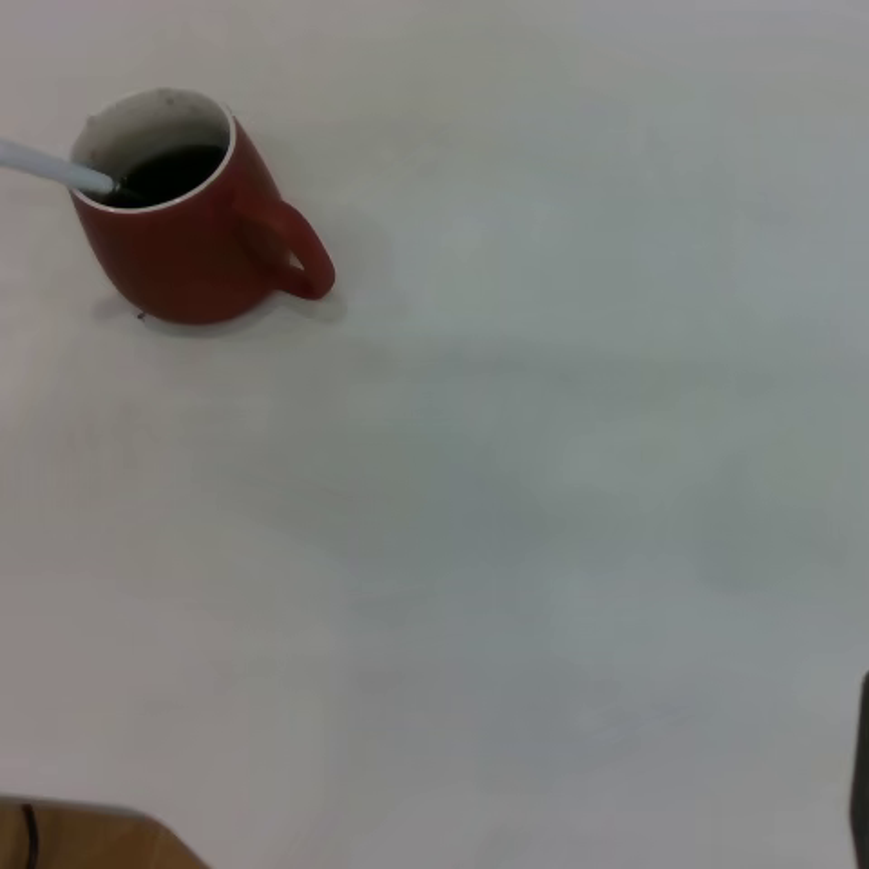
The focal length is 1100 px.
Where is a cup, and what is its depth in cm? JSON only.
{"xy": [200, 257], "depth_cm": 51.7}
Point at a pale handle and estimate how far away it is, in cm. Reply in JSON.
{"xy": [29, 162], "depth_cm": 48.9}
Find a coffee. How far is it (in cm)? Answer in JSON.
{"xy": [167, 176], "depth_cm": 54.4}
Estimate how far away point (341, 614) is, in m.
0.49
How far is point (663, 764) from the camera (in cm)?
46.0
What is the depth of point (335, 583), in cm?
50.2
